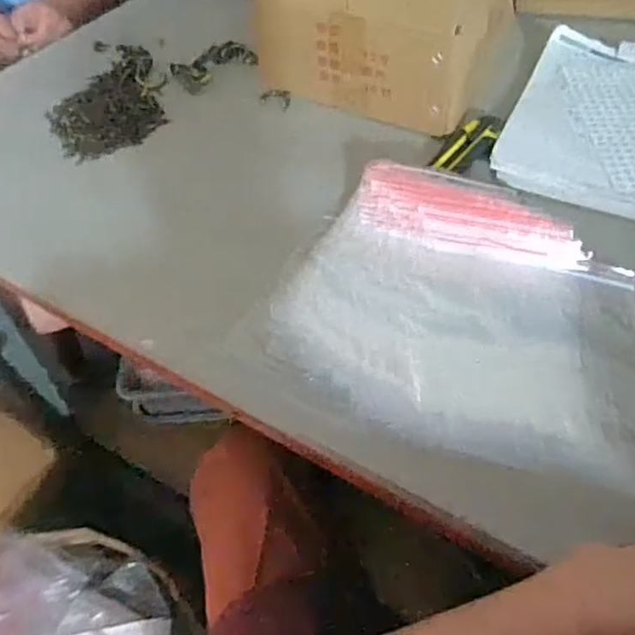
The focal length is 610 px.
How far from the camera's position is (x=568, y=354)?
482 mm

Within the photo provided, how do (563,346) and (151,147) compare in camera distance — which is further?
(151,147)

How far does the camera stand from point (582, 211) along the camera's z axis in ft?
1.810

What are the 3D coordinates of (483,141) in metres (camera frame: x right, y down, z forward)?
(0.181, -0.192, 0.637)

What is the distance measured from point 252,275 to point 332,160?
152 millimetres

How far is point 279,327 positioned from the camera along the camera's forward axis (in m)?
0.508

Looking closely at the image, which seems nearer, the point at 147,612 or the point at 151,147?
the point at 151,147

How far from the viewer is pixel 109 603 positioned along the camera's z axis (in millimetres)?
813

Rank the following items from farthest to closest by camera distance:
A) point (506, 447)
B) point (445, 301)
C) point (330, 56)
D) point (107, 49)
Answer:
point (107, 49) > point (330, 56) > point (445, 301) > point (506, 447)

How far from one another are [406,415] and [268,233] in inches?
10.44

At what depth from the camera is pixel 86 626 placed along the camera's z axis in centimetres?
79.2

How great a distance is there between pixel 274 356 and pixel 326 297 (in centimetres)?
7.0

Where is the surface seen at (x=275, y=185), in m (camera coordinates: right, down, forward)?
(-0.045, -0.144, 0.653)

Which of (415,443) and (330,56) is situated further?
(330,56)

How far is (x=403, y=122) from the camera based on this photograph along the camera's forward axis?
0.654 m

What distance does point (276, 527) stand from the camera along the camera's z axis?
0.584 metres

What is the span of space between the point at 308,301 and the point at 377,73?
10.88 inches

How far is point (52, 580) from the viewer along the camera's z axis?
81.8 centimetres

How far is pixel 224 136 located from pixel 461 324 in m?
0.365

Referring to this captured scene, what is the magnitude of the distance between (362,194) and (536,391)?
244 mm

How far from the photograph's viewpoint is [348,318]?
1.671 feet

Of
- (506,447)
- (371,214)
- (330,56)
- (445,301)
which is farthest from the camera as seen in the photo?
(330,56)

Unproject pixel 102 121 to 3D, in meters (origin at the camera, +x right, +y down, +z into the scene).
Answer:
(-0.245, -0.226, 0.688)
